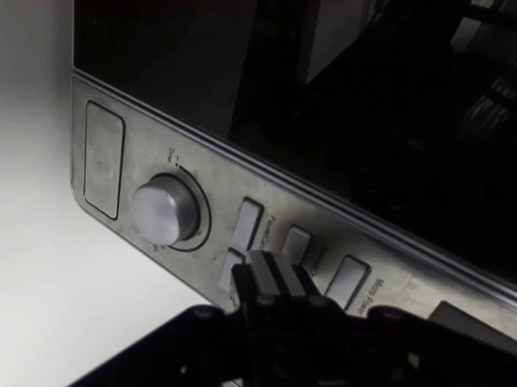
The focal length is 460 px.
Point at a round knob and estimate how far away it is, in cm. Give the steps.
Pixel: (162, 204)
Edge pixels: (150, 181), (180, 240)
Apparent size = √((180 - 150)² + (240 - 181)²) = 66 px
Actual size ≈ 2.9 cm
Depth = focal length · actual size / apparent size = 460 · 2.9 / 66 = 20.2 cm
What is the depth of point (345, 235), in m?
0.160
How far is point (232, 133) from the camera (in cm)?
17.5
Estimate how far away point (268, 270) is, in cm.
15.2
